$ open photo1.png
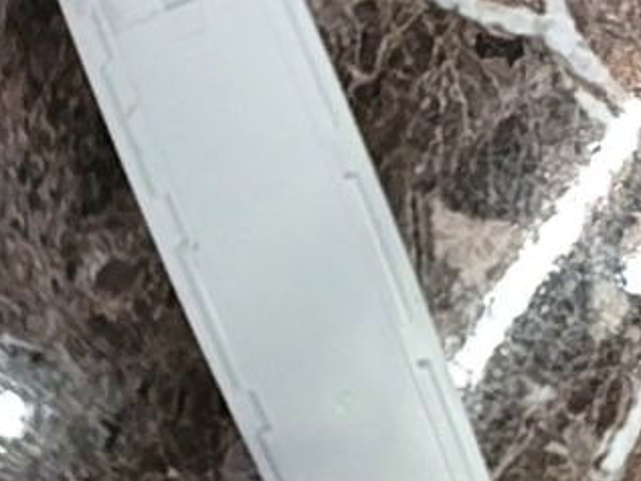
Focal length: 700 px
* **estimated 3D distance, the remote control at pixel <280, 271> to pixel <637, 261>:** 0.069 meters
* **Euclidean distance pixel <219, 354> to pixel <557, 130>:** 0.068 meters
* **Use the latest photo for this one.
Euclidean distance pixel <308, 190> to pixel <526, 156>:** 0.045 meters
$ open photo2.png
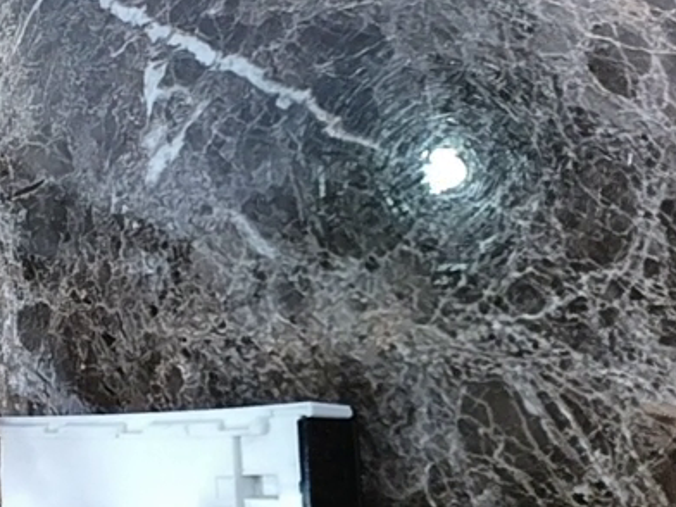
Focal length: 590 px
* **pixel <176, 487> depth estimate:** 0.103 meters
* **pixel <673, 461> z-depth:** 0.091 meters
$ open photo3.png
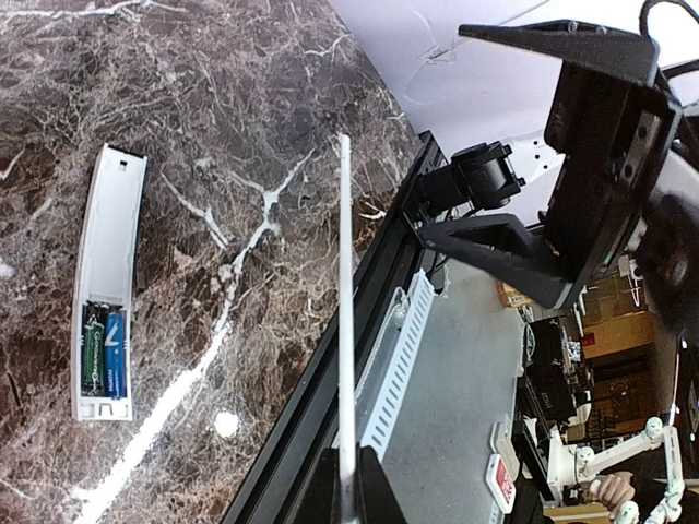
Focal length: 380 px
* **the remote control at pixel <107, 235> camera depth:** 0.170 meters
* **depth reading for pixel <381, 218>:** 0.445 meters
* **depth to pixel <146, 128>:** 0.228 meters
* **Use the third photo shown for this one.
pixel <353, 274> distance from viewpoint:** 0.370 meters
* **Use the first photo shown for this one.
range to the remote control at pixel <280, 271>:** 0.086 meters
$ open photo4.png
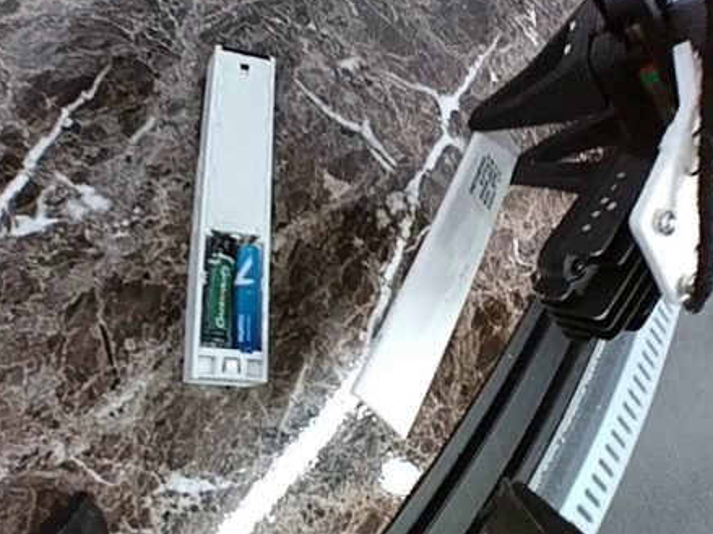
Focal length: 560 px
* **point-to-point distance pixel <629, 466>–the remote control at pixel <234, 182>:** 0.294 meters
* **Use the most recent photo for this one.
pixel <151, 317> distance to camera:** 0.214 meters
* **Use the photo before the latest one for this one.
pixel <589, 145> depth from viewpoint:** 0.151 meters
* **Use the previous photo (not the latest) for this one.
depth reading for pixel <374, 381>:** 0.340 meters
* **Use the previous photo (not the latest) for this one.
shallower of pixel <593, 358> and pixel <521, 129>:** pixel <521, 129>
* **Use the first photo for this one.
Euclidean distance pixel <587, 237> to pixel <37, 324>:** 0.094 meters
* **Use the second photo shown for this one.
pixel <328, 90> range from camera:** 0.142 meters
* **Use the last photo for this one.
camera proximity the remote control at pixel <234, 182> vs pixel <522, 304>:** the remote control at pixel <234, 182>
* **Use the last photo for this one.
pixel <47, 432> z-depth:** 0.182 meters
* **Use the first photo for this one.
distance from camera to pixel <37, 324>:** 0.106 meters
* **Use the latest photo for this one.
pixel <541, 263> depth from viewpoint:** 0.144 meters
